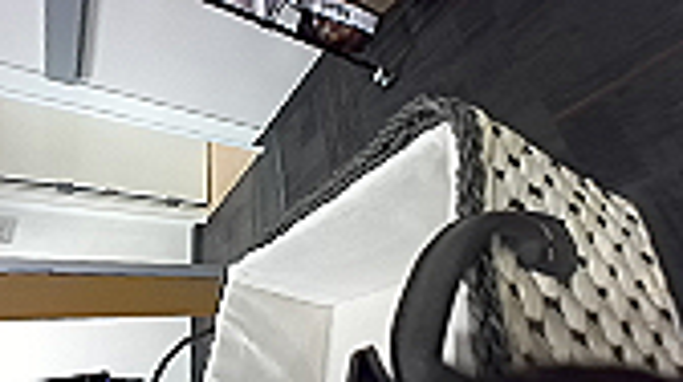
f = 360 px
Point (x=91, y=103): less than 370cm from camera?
Yep

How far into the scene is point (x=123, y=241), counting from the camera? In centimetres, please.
295.8

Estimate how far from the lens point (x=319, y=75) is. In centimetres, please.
202.1

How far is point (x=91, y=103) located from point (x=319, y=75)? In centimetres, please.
124.0

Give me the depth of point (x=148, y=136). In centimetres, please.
282.2

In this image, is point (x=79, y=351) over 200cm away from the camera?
Yep

